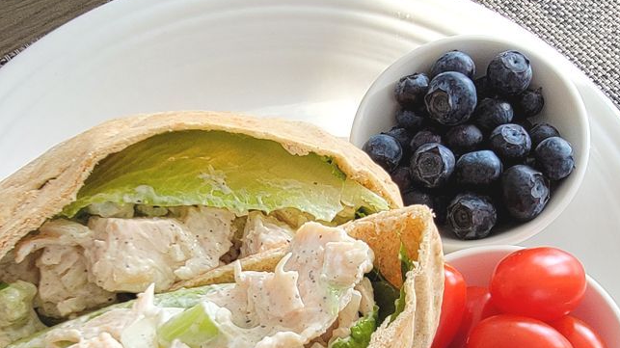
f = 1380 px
[request] Hey, how wide's the bowl of blueberries at (477, 136)?
[reply] 7.9 cm
[request] If you stretched a string from the romaine lettuce at (222, 176) straight to the bowl of blueberries at (477, 136), how long would it be?
[reply] 9.6 cm
[request] How far away from the viewer does the romaine lettuce at (222, 176) sit?
[reply] 43.0 cm
